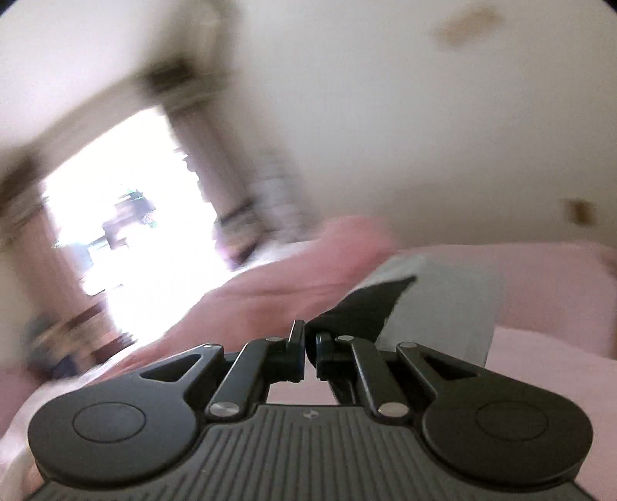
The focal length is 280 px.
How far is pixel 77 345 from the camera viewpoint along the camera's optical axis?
1670 mm

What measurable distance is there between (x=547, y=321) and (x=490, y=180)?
2.705ft

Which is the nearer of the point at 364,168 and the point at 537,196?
the point at 537,196

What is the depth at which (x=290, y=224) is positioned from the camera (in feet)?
7.405

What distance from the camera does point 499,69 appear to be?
22.91 inches

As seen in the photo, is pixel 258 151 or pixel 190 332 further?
pixel 258 151

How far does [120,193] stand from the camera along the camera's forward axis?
2.499 m

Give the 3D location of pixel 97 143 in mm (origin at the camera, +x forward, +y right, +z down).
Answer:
(1967, -1962, -1061)

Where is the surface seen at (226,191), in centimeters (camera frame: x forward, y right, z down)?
(228.3, -69.2, -56.1)

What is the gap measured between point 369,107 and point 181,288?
8.464ft

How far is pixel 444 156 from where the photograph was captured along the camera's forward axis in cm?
99.2

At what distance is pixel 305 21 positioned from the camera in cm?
104.0

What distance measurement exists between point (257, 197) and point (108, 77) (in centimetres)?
188.0

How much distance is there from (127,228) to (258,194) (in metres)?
1.553

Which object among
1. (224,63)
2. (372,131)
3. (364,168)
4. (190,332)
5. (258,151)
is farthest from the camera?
(258,151)

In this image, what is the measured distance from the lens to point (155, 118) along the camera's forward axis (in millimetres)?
2112

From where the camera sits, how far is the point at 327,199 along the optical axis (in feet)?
6.322

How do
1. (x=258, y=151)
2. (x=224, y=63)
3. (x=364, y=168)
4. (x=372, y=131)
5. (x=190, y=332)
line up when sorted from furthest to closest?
(x=258, y=151) > (x=224, y=63) > (x=364, y=168) > (x=372, y=131) > (x=190, y=332)

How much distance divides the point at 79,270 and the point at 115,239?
870mm

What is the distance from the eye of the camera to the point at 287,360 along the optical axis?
0.298ft

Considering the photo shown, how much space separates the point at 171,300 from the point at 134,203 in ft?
3.554

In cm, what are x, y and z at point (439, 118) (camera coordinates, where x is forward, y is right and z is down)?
(90.1, 47.6, -51.8)

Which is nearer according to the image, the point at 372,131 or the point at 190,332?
the point at 190,332
